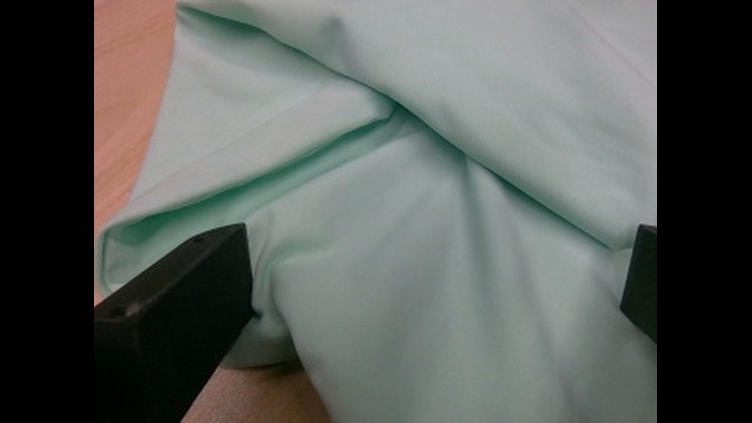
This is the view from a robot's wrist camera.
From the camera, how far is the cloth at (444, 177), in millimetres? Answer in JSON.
{"result_mm": 97}
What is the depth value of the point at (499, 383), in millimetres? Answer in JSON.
{"result_mm": 75}
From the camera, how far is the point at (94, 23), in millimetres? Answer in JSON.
{"result_mm": 153}
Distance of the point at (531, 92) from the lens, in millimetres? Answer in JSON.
{"result_mm": 92}
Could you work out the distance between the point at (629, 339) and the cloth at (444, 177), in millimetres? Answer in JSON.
{"result_mm": 56}
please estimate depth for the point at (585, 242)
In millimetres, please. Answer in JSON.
{"result_mm": 88}
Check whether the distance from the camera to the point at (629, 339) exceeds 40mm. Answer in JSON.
{"result": true}
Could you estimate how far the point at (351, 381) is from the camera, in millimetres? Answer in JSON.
{"result_mm": 76}
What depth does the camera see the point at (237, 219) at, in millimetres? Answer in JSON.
{"result_mm": 94}
